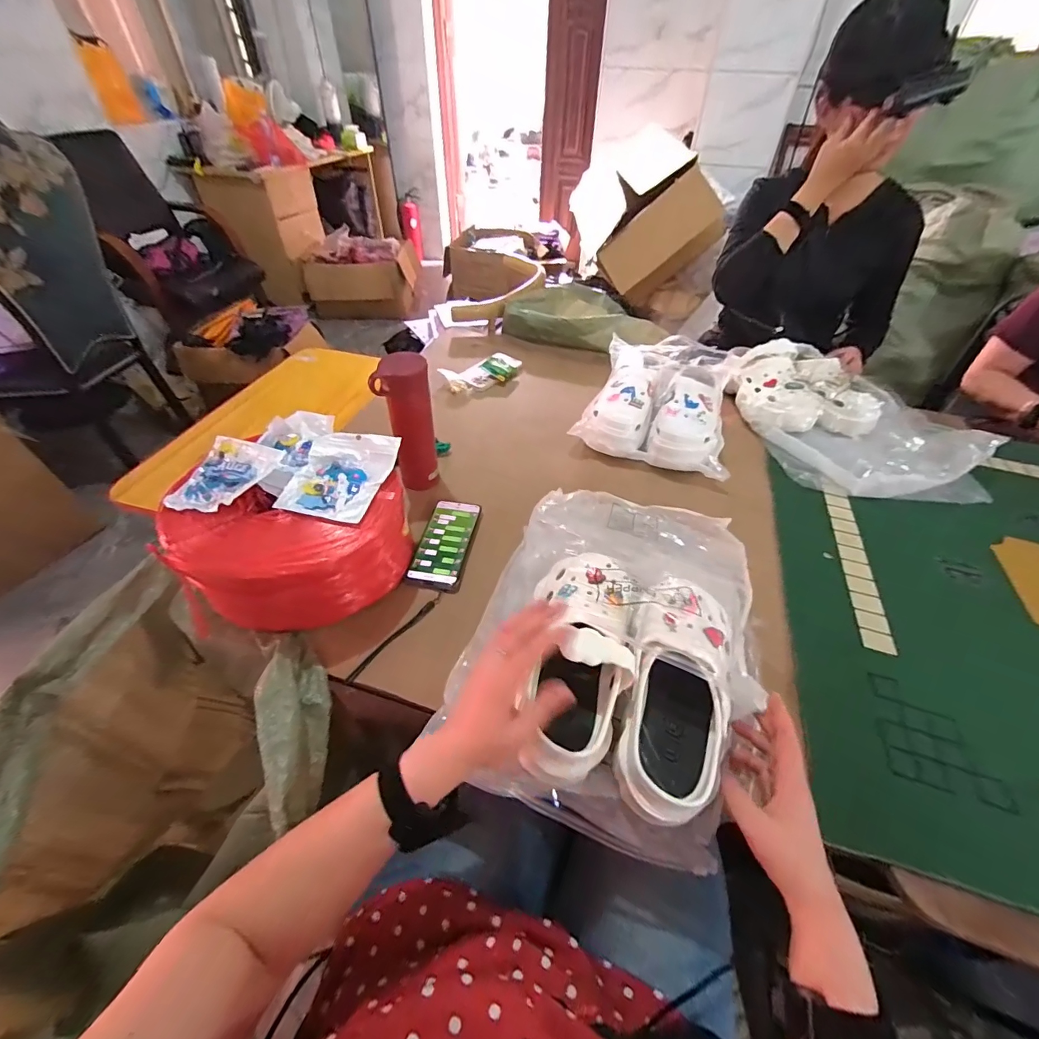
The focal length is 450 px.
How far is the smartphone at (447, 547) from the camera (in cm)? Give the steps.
Opposite edges: (457, 502), (429, 588)
Actual span across the view ~ 13.8 cm
Span in the image = sqrt((457 - 429)**2 + (588 - 502)**2) = 90 px
Depth = focal length * actual span / span in the image = 450 * 13.8 / 90 = 69.0 cm
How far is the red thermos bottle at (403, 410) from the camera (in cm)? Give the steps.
Opposite edges: (396, 352), (412, 490)
Actual span across the view ~ 21.4 cm
Span in the image = sqrt((412 - 396)**2 + (490 - 352)**2) = 139 px
Depth = focal length * actual span / span in the image = 450 * 21.4 / 139 = 69.3 cm
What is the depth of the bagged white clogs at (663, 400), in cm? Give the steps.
Opposite edges: (569, 434), (727, 471)
Actual span across the view ~ 32.8 cm
Span in the image = sqrt((727 - 569)**2 + (471 - 434)**2) = 162 px
Depth = focal length * actual span / span in the image = 450 * 32.8 / 162 = 91.1 cm
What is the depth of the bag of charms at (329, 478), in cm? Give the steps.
Opposite edges: (274, 506), (399, 440)
Actual span across the view ~ 18.5 cm
Span in the image = sqrt((399 - 274)**2 + (506 - 440)**2) = 141 px
Depth = focal length * actual span / span in the image = 450 * 18.5 / 141 = 59.0 cm
